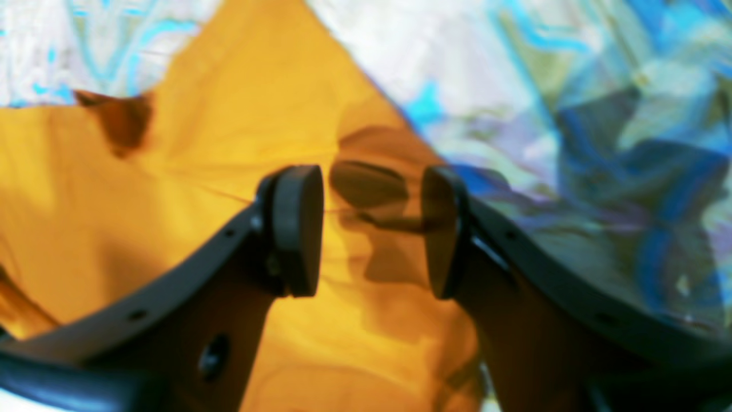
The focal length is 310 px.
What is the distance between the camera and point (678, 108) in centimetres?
9.6

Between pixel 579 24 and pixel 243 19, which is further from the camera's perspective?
pixel 243 19

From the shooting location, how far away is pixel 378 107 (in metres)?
0.13

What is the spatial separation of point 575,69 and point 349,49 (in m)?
0.09

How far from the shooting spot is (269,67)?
0.503ft

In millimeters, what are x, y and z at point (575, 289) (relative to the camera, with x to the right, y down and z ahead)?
(41, 16, 61)

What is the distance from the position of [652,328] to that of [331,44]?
0.14 meters

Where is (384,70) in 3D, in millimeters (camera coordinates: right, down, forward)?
(8, -56, 129)

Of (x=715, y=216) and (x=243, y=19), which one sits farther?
(x=243, y=19)

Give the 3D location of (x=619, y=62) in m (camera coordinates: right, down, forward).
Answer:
(0.081, -0.046, 0.099)

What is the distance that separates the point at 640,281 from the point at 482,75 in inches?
3.69

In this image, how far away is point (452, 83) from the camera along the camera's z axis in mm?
120

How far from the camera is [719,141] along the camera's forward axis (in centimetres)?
9.4

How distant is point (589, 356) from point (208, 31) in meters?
0.20

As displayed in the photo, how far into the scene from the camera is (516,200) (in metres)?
0.12

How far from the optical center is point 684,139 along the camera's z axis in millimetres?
98

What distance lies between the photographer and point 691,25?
0.297 ft

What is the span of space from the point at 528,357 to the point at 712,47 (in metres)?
0.11

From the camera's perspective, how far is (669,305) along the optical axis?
0.11 metres

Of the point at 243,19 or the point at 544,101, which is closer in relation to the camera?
the point at 544,101

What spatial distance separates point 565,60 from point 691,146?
47mm
